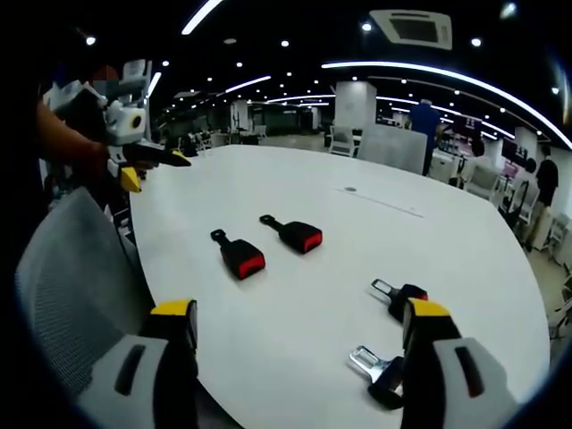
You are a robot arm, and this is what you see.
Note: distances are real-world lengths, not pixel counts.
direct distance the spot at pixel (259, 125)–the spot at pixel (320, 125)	2.086 m
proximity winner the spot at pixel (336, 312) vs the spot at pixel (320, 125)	the spot at pixel (336, 312)
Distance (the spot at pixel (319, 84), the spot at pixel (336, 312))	6.802 m
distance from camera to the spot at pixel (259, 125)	5.914 m
